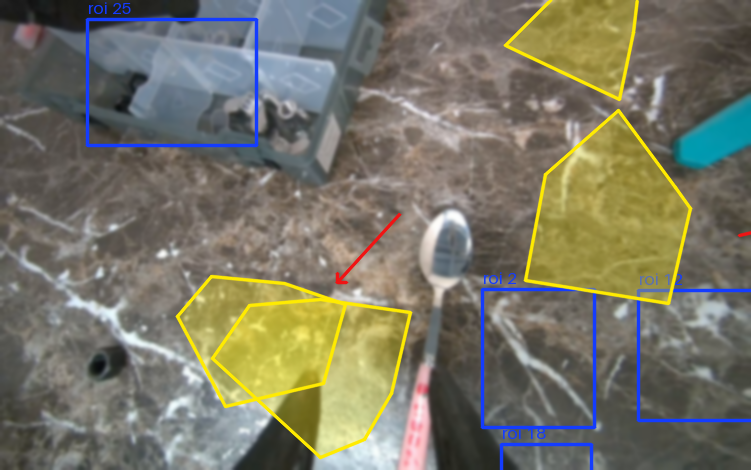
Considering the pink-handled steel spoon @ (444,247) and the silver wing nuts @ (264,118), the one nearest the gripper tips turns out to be the pink-handled steel spoon.
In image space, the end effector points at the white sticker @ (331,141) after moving up.
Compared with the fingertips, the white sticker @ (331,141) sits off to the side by 31 millimetres left.
